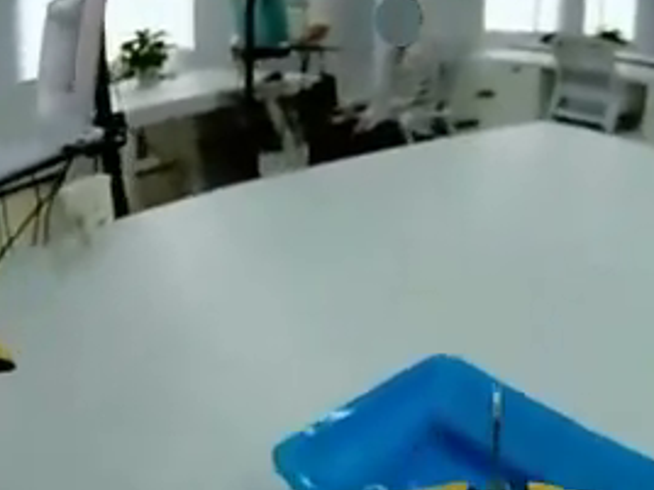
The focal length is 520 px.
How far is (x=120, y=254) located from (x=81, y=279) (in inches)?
2.55

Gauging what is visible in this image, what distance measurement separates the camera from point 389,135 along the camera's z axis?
227.7 centimetres

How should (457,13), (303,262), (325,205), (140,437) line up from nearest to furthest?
1. (140,437)
2. (303,262)
3. (325,205)
4. (457,13)

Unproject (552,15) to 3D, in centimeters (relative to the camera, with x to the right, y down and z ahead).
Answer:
(245.2, -269.6, 513.3)

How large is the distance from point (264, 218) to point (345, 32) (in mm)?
4326

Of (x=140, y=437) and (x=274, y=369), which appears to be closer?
(x=140, y=437)

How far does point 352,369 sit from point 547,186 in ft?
1.519

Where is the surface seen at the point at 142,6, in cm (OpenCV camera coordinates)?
(-169.5, -193.3, 388.0)

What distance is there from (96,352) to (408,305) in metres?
0.279

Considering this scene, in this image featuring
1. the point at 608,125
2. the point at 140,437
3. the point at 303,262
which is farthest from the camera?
the point at 608,125

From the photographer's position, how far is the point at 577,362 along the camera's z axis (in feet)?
1.101

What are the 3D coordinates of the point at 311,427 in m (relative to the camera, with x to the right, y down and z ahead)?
(-0.012, 0.089, 0.247)

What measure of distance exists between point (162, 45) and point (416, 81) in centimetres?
173.0

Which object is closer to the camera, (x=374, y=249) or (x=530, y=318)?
(x=530, y=318)

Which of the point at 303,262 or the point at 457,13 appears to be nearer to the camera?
the point at 303,262

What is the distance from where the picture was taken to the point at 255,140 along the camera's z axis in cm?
213.2

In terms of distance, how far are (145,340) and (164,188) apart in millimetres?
3027

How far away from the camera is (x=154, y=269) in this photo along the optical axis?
0.550 metres

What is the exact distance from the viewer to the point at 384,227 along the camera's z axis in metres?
0.592

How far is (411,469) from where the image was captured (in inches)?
10.65

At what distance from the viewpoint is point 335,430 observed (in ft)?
0.828

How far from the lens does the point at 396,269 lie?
49.7cm

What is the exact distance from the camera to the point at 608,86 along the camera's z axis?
8.116ft
